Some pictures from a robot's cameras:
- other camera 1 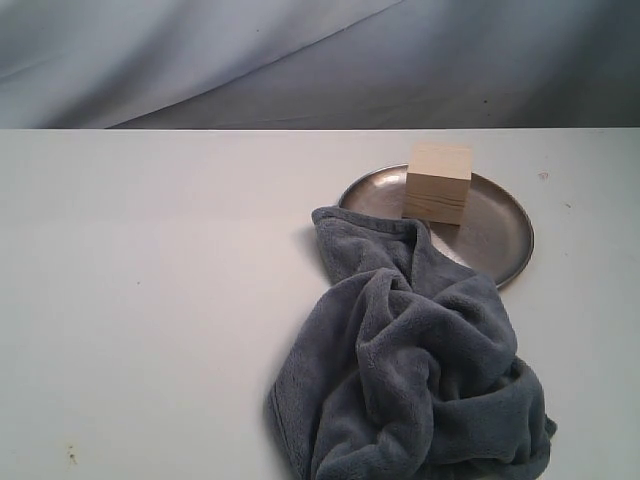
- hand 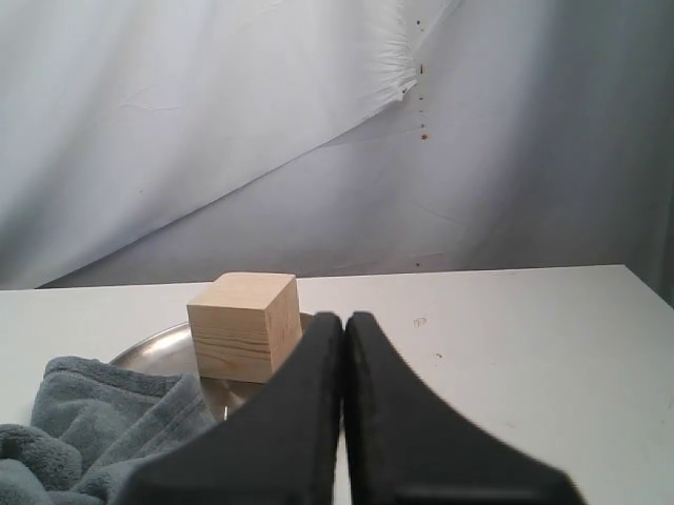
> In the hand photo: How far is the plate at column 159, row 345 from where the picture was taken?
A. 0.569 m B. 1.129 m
A
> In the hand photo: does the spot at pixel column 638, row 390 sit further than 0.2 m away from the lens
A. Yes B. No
A
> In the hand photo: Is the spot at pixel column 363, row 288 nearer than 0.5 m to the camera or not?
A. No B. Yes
A
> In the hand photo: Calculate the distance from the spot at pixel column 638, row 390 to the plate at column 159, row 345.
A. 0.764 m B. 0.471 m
B
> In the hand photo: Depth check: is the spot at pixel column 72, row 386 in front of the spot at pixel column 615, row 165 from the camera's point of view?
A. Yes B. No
A
